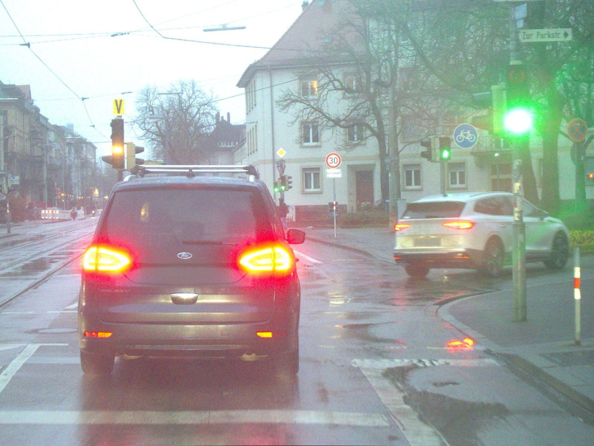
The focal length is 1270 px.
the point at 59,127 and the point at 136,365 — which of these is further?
the point at 59,127

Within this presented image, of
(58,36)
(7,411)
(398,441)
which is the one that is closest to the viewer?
(398,441)

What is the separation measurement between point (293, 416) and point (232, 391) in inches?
33.3

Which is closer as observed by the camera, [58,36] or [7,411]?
[7,411]

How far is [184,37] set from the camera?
91.8ft

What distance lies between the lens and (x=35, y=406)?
943cm

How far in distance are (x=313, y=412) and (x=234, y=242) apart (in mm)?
1404

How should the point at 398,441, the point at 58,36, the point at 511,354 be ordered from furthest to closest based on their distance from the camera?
the point at 58,36 → the point at 511,354 → the point at 398,441

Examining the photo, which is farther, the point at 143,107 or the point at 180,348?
the point at 143,107

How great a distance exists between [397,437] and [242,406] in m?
1.58

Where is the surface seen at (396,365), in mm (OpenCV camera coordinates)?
(930, 1325, 11964)

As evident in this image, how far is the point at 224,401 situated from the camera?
964cm

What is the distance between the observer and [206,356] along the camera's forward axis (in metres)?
9.60

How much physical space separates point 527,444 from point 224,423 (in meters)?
2.26

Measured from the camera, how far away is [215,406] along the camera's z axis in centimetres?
963

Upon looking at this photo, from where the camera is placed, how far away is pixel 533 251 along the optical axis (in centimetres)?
2455

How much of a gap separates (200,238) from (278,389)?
4.25 ft

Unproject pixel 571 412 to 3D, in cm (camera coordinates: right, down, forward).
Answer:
(209, 143, 974)

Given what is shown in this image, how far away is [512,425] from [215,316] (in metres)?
2.36

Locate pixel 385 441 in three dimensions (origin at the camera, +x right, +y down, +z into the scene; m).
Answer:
(0.59, 1.44, 8.47)

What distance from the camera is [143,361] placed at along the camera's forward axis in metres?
9.74

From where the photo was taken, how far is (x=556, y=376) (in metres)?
10.8

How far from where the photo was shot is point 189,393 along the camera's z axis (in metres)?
9.69
